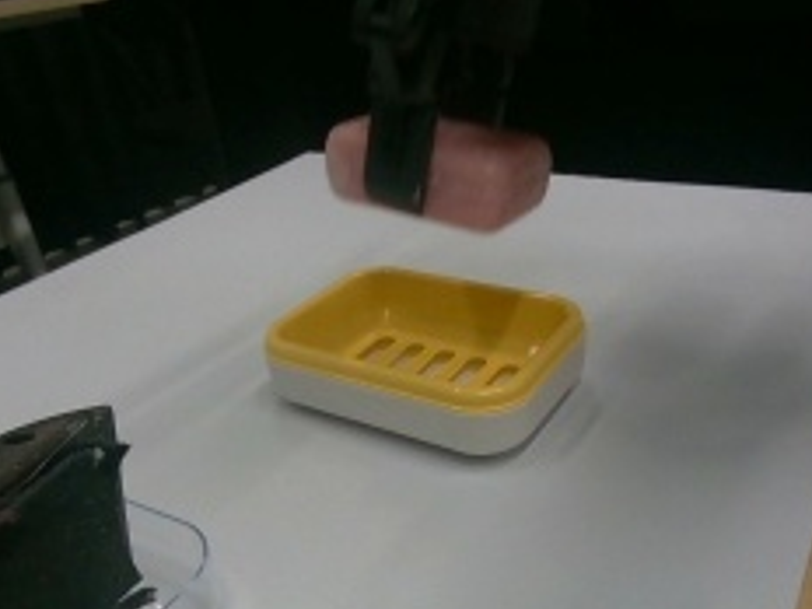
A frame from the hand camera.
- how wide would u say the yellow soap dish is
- 13.6 cm
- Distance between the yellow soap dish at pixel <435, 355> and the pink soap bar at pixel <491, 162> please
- 11.6 cm
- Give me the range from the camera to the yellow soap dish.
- 36.5 cm
